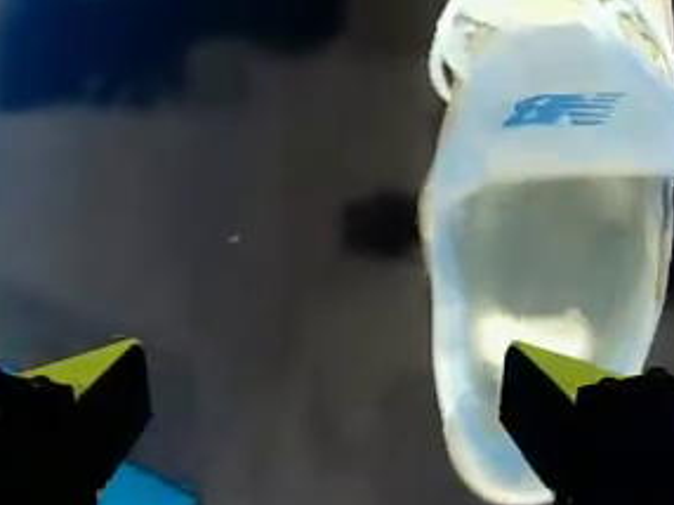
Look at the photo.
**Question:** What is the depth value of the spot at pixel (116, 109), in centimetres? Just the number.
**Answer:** 34.2

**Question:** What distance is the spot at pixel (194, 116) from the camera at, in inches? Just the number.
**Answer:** 12.3

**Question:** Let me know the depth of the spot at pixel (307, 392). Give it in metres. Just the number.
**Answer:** 0.320

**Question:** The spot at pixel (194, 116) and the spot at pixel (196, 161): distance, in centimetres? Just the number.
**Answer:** 3.0

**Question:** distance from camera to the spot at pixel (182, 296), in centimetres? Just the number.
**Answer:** 34.8

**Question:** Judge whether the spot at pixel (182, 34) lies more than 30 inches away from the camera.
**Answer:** No

